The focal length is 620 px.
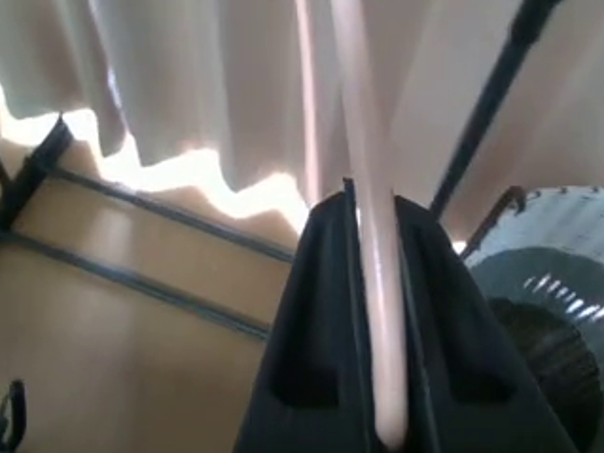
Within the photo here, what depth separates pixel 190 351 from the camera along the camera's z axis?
107.7 centimetres

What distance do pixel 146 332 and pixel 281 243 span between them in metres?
0.29

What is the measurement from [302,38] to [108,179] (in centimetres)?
53.0

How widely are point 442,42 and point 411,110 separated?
155 millimetres

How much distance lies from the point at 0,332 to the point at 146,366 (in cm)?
25.9

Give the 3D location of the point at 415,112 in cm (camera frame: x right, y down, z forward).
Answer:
(18.1, -18.0, 98.0)

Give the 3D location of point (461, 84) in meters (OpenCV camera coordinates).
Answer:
(0.235, -0.209, 0.905)

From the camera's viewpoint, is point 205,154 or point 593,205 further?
point 205,154

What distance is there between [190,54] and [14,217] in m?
0.47

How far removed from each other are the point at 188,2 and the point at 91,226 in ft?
1.56

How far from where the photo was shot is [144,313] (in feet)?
3.61

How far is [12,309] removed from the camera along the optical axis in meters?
1.09

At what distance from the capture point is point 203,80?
3.443ft

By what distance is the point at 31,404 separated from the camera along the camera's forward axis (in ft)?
3.35

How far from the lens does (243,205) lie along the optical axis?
3.957 feet

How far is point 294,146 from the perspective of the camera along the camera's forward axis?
1130 mm

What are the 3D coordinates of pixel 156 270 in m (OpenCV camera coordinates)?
(-0.265, 0.081, 1.138)

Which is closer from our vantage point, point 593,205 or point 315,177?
point 593,205

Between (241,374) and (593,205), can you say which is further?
(241,374)

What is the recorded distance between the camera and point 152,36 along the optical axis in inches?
37.47

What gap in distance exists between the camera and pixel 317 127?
1070 millimetres
